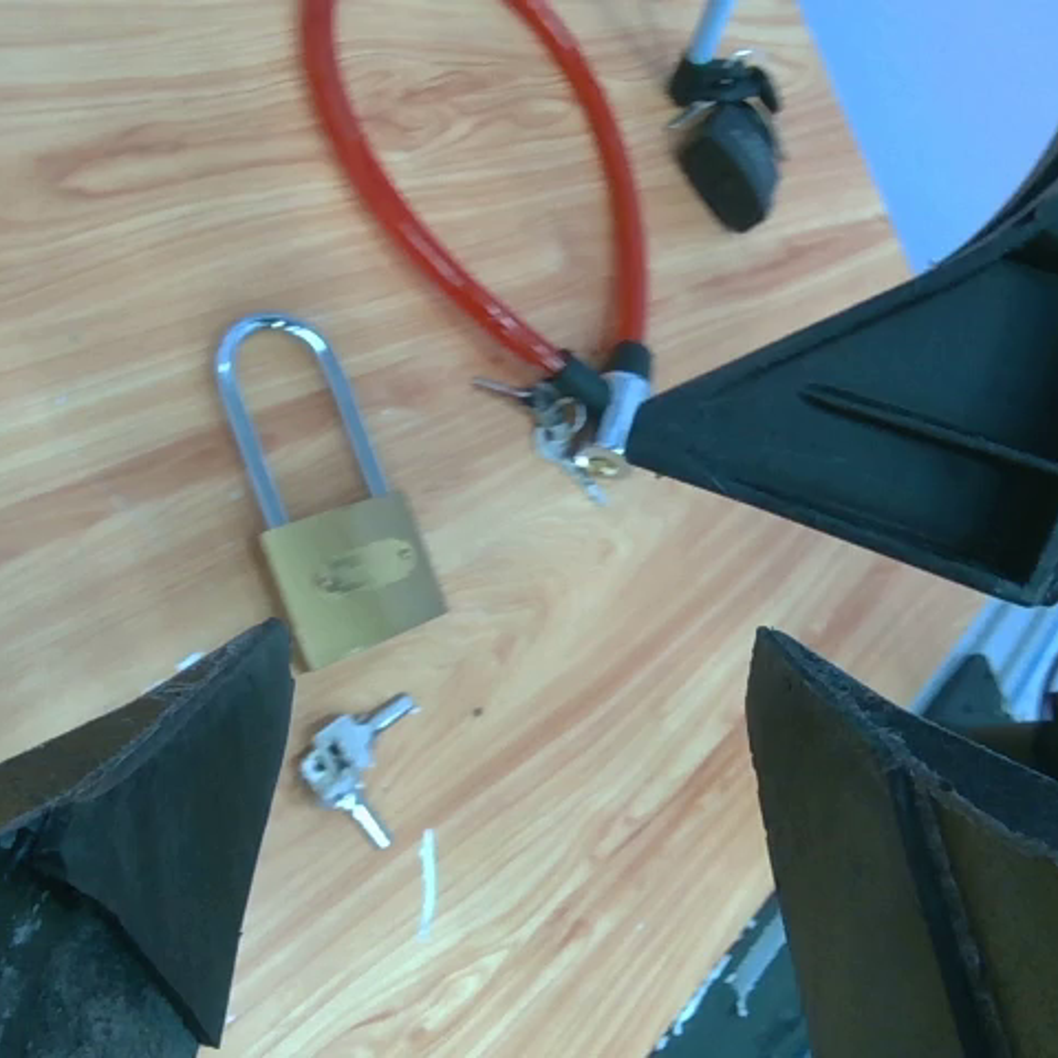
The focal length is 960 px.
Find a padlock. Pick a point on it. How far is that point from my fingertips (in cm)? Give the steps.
Where the fingertips would meet: pixel (517, 650), depth ≈ 14.9 cm
Padlock: pixel (349, 563), depth ≈ 30.3 cm
Forward = object depth - fingertip depth = 30.3 - 14.9 = 15.4 cm
Right of the fingertips ≈ -5.5 cm
Down from the fingertips ≈ -1.0 cm
Total distance = sqrt(forward^2 + right^2 + down^2) = sqrt(15.4^2 + (-5.5)^2 + (-1.0)^2) = 16.4 cm
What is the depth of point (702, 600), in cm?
43.5
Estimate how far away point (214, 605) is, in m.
0.287
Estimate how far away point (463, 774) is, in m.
0.331
